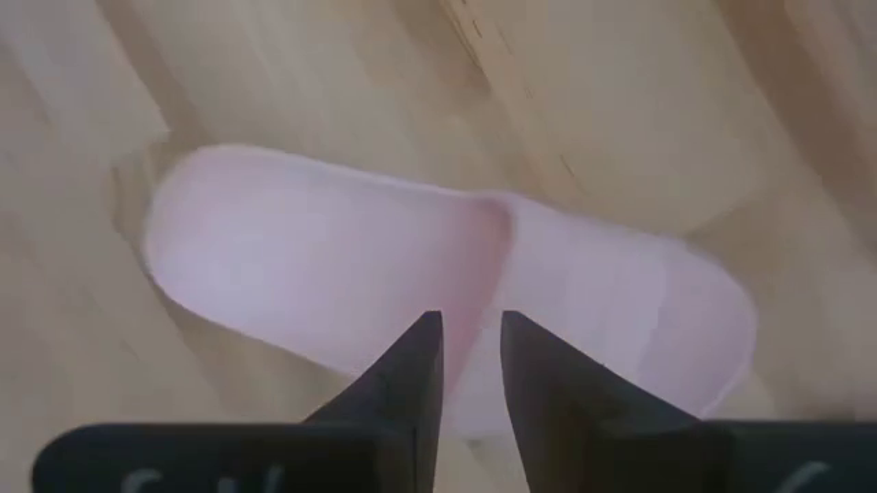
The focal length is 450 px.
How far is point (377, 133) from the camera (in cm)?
20.9
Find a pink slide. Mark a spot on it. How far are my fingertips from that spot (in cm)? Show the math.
Where the fingertips would meet: at (479, 326), depth ≈ 10.9 cm
Pink slide: at (309, 251), depth ≈ 21.1 cm
Ahead = object depth - fingertip depth = 21.1 - 10.9 = 10.2 cm
Right of the fingertips ≈ -7.1 cm
Down from the fingertips ≈ -1.8 cm
Total distance = √(ahead² + right² + down²) = √(10.2² + (-7.1)² + (-1.8)²) = 12.6 cm
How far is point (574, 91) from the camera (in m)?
0.208
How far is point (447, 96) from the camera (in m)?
0.208
